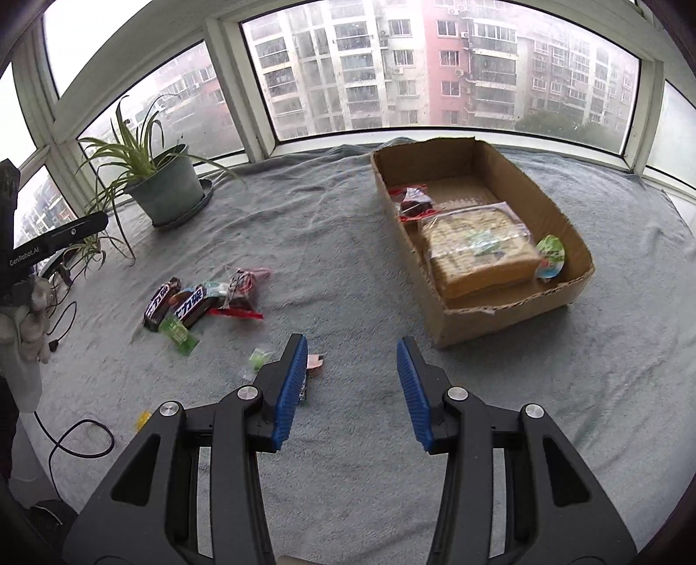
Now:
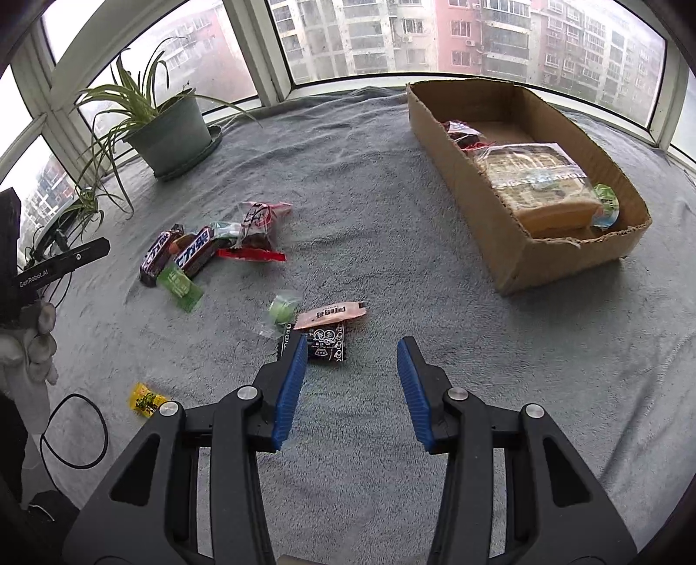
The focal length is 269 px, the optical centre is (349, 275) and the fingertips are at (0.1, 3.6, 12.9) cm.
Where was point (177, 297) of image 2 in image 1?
[177, 343]
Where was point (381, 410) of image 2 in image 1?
[333, 438]
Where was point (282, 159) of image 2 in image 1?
[263, 222]
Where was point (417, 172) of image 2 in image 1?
[376, 238]
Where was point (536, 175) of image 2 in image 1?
[477, 240]
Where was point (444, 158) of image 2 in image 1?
[395, 229]
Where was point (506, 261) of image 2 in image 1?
[436, 325]
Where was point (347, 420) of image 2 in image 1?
[308, 444]
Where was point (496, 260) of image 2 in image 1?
[431, 322]
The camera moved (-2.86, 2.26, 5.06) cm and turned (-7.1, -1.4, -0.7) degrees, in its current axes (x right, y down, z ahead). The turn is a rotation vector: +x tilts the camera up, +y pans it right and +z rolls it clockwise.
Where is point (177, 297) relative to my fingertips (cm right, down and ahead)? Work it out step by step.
Same point in image 1: (177, 343)
Lens distortion: too large to triangulate
Estimated depth ≈ 20.9 cm
Right of the camera ≈ -15.8 cm
Down from the camera ≈ 2.0 cm
From the fingertips = (right, down, depth) - fingertips = (-15.8, 2.0, 20.9) - (0.1, 3.6, 12.9) = (-15.9, -1.6, 8.0) cm
If I closed now, would that point be between the fingertips? no
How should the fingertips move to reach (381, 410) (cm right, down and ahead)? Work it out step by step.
Same point in image 1: (333, 438)
Lens distortion: too large to triangulate
Estimated depth ≈ 14.7 cm
Right of the camera ≈ 1.9 cm
Down from the camera ≈ 8.2 cm
From the fingertips = (right, down, depth) - fingertips = (1.9, 8.2, 14.7) - (0.1, 3.6, 12.9) = (1.8, 4.6, 1.8) cm
If I closed now, would that point be between the fingertips? no
